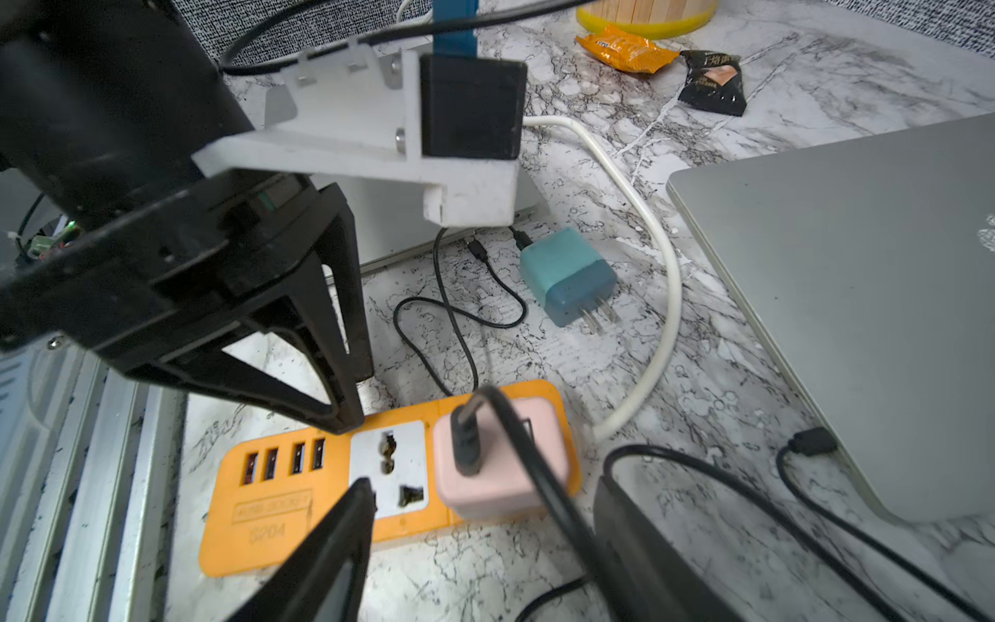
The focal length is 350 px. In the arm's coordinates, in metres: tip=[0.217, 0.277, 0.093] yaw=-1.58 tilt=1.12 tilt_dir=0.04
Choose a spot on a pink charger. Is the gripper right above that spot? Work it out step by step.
Pink charger: at (488, 495)
Going straight down, the gripper lands at: (490, 506)
Error right in the picture ~ 0.000 m
Error up in the picture ~ 0.002 m
Picture right, in the arm's axes = (cos(yaw), sin(yaw)) = (cos(-1.58), sin(-1.58)) = (-0.009, -1.000)
Picture up, in the arm's axes = (-sin(yaw), cos(yaw)) = (1.000, -0.009)
Move = error right * picture right + error up * picture up = 0.000 * (-0.009, -1.000) + 0.002 * (1.000, -0.009) = (0.002, 0.000) m
New position = tip + move = (0.217, 0.277) + (0.002, 0.000) = (0.219, 0.277) m
Distance to move = sqrt(0.002**2 + 0.000**2) = 0.002 m
Lined up (within 0.02 m)? 0.002 < 0.02, so yes
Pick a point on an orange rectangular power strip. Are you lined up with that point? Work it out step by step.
Orange rectangular power strip: at (285, 478)
Going straight down, the gripper lands at: (490, 506)
Error right in the picture ~ -0.094 m
Error up in the picture ~ 0.017 m
Picture right, in the arm's axes = (cos(yaw), sin(yaw)) = (cos(-1.58), sin(-1.58)) = (-0.009, -1.000)
Picture up, in the arm's axes = (-sin(yaw), cos(yaw)) = (1.000, -0.009)
Move = error right * picture right + error up * picture up = -0.094 * (-0.009, -1.000) + 0.017 * (1.000, -0.009) = (0.018, 0.094) m
New position = tip + move = (0.217, 0.277) + (0.018, 0.094) = (0.235, 0.371) m
Distance to move = sqrt(0.018**2 + 0.094**2) = 0.096 m
Lined up (within 0.02 m)? 0.096 >= 0.02, so no
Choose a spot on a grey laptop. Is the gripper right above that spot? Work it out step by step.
Grey laptop: at (844, 236)
Going straight down, the gripper lands at: (490, 506)
Error right in the picture ~ 0.218 m
Error up in the picture ~ 0.146 m
Picture right, in the arm's axes = (cos(yaw), sin(yaw)) = (cos(-1.58), sin(-1.58)) = (-0.009, -1.000)
Picture up, in the arm's axes = (-sin(yaw), cos(yaw)) = (1.000, -0.009)
Move = error right * picture right + error up * picture up = 0.218 * (-0.009, -1.000) + 0.146 * (1.000, -0.009) = (0.144, -0.219) m
New position = tip + move = (0.217, 0.277) + (0.144, -0.219) = (0.361, 0.058) m
Distance to move = sqrt(0.144**2 + (-0.219)**2) = 0.262 m
Lined up (within 0.02 m)? 0.262 >= 0.02, so no
